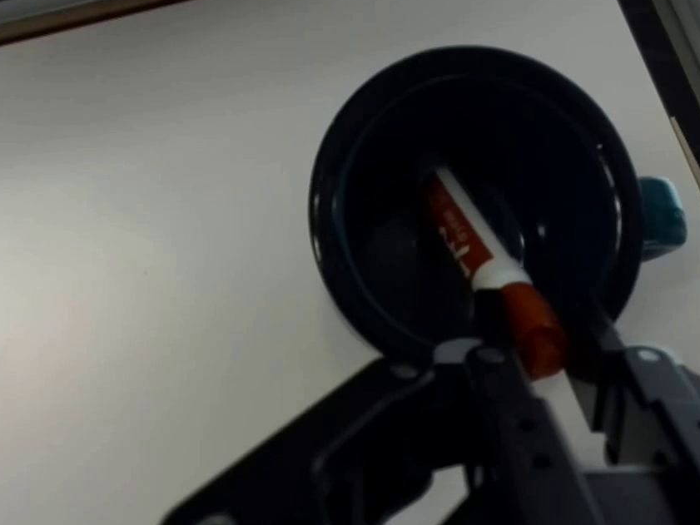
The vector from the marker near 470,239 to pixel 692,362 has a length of 0.156 meters.
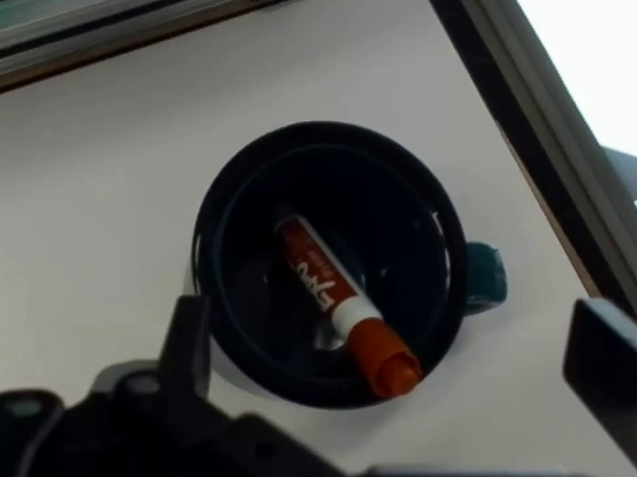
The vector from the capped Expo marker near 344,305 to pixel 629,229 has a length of 1.094 meters.
